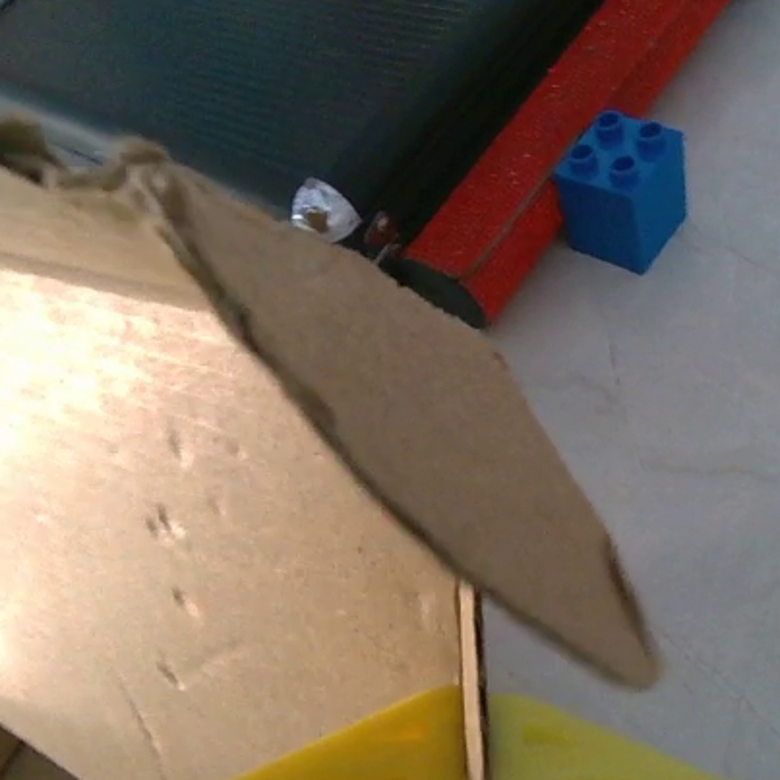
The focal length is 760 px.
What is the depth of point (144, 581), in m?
0.126
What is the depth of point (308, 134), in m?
0.257
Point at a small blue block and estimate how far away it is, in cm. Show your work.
Pixel: (618, 179)
Endpoints: (596, 256), (647, 120)
Apparent size = √((647 - 596)² + (256 - 120)²) = 145 px
True size ≈ 4.9 cm
Depth = focal length · true size / apparent size = 760 · 4.9 / 145 = 25.7 cm
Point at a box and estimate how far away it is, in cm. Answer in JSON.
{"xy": [167, 560], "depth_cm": 11.9}
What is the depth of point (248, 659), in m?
0.120
